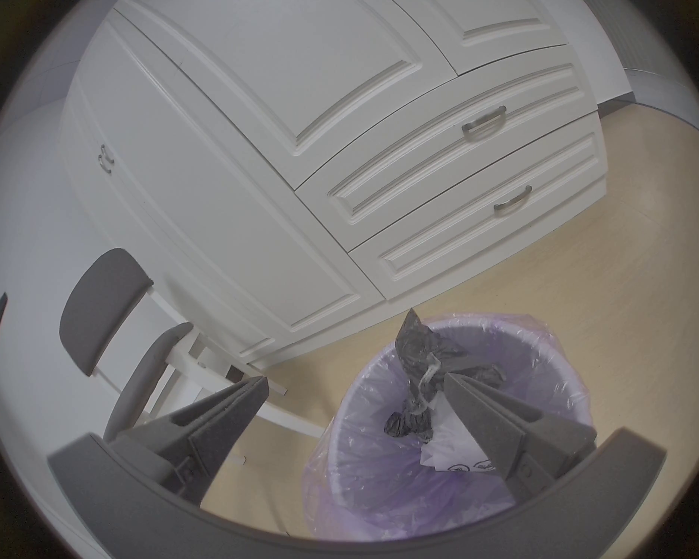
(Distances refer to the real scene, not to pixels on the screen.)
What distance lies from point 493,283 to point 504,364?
14.64 inches

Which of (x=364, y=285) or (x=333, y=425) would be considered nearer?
(x=333, y=425)

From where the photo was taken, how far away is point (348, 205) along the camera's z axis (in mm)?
390

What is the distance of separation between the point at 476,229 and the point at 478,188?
9.8cm

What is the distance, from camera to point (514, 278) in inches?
15.26

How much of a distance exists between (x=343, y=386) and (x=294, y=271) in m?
0.356

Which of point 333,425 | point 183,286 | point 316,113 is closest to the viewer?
point 333,425

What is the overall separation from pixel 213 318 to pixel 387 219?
0.729 m

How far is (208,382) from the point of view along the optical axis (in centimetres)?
23.0

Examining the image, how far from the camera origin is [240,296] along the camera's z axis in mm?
573

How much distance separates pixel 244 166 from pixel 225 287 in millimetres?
381

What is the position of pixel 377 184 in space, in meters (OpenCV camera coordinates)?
(0.056, -0.188, 0.359)

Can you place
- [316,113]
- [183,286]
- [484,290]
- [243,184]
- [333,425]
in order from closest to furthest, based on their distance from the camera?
[333,425] < [316,113] < [243,184] < [484,290] < [183,286]

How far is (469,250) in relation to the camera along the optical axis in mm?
425

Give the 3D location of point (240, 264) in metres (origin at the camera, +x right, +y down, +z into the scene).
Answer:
(-0.306, -0.043, 0.499)

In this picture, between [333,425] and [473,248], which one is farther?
[473,248]

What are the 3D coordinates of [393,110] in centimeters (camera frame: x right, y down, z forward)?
(7.8, -30.4, 27.6)

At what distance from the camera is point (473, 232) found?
400mm

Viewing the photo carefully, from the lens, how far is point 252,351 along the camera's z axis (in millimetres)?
767

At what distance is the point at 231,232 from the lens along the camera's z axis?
17.38 inches

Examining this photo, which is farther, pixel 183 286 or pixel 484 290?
pixel 183 286

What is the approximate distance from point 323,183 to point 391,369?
0.352m

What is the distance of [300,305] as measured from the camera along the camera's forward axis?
1.886 feet
